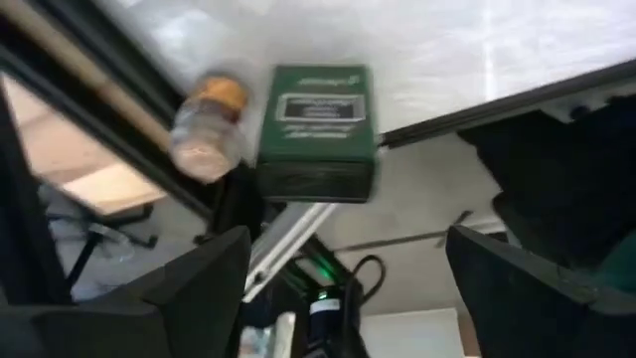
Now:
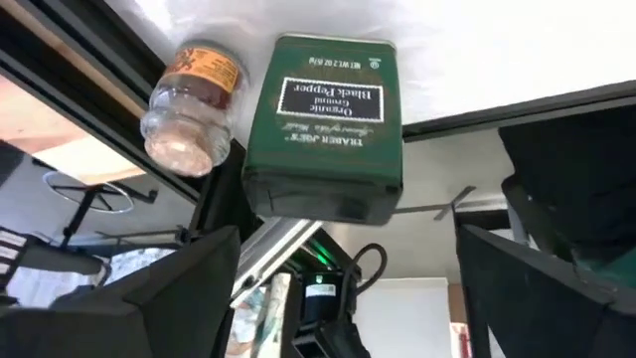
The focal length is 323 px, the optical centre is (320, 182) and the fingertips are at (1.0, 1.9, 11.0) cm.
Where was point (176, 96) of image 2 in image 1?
[197, 114]
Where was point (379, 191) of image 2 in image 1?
[361, 167]
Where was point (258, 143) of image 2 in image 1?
[266, 140]
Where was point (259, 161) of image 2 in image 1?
[268, 152]
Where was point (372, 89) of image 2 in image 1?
[352, 98]
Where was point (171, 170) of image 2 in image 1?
[193, 175]
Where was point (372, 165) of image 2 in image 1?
[354, 149]
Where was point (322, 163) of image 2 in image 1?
[315, 150]
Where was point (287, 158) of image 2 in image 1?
[289, 148]
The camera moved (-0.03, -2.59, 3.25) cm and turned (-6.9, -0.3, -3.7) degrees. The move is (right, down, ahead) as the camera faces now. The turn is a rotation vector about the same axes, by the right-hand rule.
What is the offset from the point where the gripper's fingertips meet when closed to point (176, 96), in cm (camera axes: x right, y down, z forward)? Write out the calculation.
In image 1: (197, 114)
Lens distortion: small
With the camera's turn undone = (197, 114) rotated by (6.9, 0.3, 3.7) degrees = (201, 64)
Disparity in y = 64 - 96 = -32 px
Pixels from centre = 64 - 182 = -118 px
Depth = (focal length × move down - pixels from centre × move ahead) / disparity = (323 × (-2.59) - (-118) × 3.25) / (-32) = (-836.57 - (-383.5)) / (-32) = -453.07 / (-32) = 14.2 cm
Right of the camera = (x - centre x) × depth / focal length = (176 - 320) × 14.2 / 323 = -6.3 cm
Down from the camera = (y - centre y) × depth / focal length = (96 - 182) × 14.2 / 323 = -3.8 cm
Offset = (right, down, depth) - fingertips = (-6.3, -3.8, 14.2) - (1.0, 1.9, 11.0) = (-7.3, -5.7, 3.2) cm
Between the fingers? no
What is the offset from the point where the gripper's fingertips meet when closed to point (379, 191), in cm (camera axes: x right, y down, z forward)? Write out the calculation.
In image 1: (361, 167)
Lens distortion: small
With the camera's turn undone = (361, 167) rotated by (6.9, 0.3, 3.7) degrees = (365, 130)
Disparity in y = 130 - 191 = -61 px
Pixels from centre = 130 - 182 = -52 px
Depth = (focal length × move down - pixels from centre × move ahead) / disparity = (323 × (-2.59) - (-52) × 3.25) / (-61) = (-836.57 - (-169)) / (-61) = -667.57 / (-61) = 10.9 cm
Right of the camera = (x - centre x) × depth / focal length = (379 - 320) × 10.9 / 323 = 2.0 cm
Down from the camera = (y - centre y) × depth / focal length = (191 - 182) × 10.9 / 323 = 0.3 cm
Offset = (right, down, depth) - fingertips = (2.0, 0.3, 10.9) - (1.0, 1.9, 11.0) = (1.0, -1.6, -0.1) cm
Between the fingers? maybe
